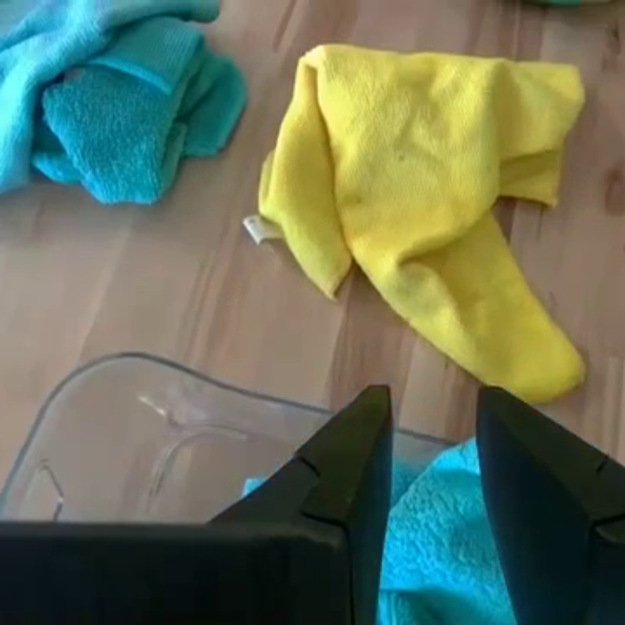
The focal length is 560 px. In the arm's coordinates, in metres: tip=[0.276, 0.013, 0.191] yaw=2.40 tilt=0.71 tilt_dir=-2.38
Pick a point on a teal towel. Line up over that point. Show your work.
Teal towel: pixel (427, 519)
Where the gripper would land: (388, 487)
Offset right in the picture ≈ 0.013 m
Offset up in the picture ≈ -0.017 m
Picture right, in the arm's axes = (cos(yaw), sin(yaw)) = (cos(2.40), sin(2.40)) = (-0.737, 0.675)
Picture up, in the arm's axes = (-sin(yaw), cos(yaw)) = (-0.675, -0.737)
Move = offset right × picture right + offset up × picture up = 0.013 × (-0.737, 0.675) + (-0.017) × (-0.675, -0.737) = (0.002, 0.021) m
Target = tip + move = (0.276, 0.013) + (0.002, 0.021) = (0.278, 0.034) m
Length of the move = √(0.002² + 0.021²) = 0.021 m
Lined up before moving (within 0.02 m)? 0.021 ≥ 0.02, so no
